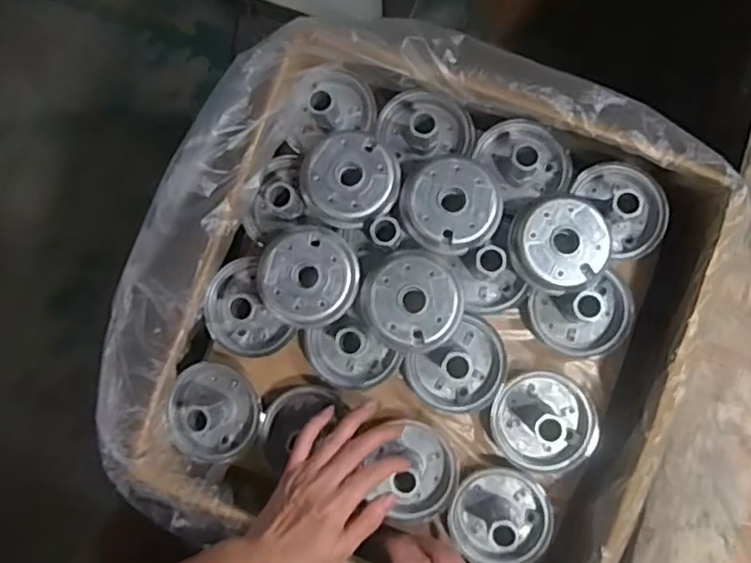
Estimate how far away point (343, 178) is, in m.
0.57
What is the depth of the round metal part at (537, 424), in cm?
58.6
